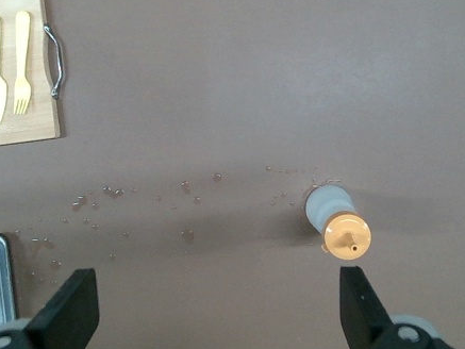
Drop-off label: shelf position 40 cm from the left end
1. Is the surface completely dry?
No, there are drops of liquid on it.
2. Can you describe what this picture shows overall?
A plain grey-brown surface is scattered with small drops of liquid, and a pale blue container with an orange-yellow top sits to the right of the middle. A light wooden board with a metal handle and pale utensils on it is in the top left corner. Dark gripper fingers reach in from the bottom edge.
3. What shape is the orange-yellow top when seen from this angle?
Roughly round
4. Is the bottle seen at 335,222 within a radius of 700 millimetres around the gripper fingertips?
yes
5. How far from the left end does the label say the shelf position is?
The label says 40 cm from the left end.
